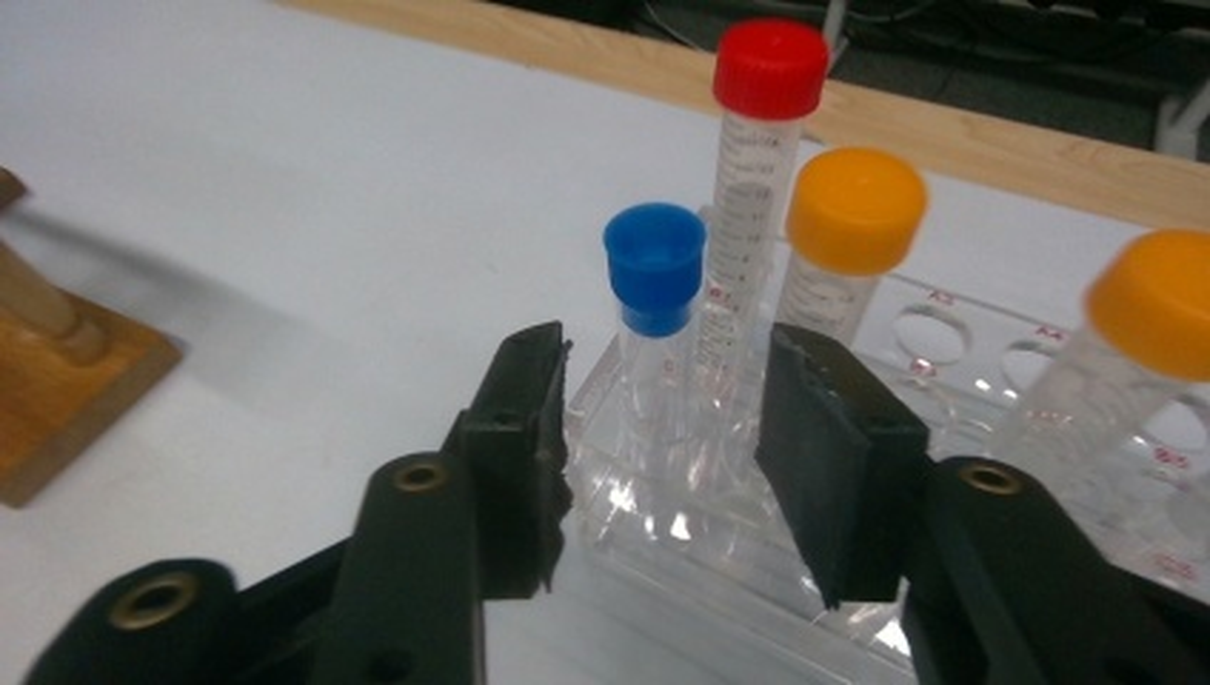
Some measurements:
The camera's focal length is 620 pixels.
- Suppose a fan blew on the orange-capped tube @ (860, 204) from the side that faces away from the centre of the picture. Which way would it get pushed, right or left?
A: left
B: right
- A: left
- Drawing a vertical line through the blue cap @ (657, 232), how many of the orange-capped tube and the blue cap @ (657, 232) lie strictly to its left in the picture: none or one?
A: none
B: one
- A: none
